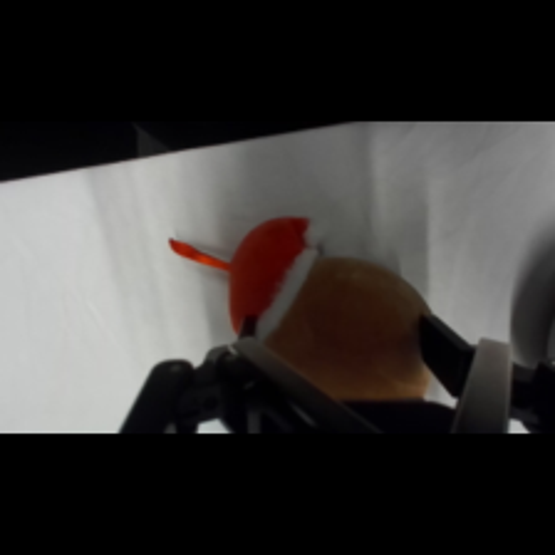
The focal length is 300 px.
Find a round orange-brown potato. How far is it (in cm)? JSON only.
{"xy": [350, 330], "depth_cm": 14.2}
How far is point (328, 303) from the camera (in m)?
0.147
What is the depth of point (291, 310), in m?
0.148
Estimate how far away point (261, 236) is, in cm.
16.8
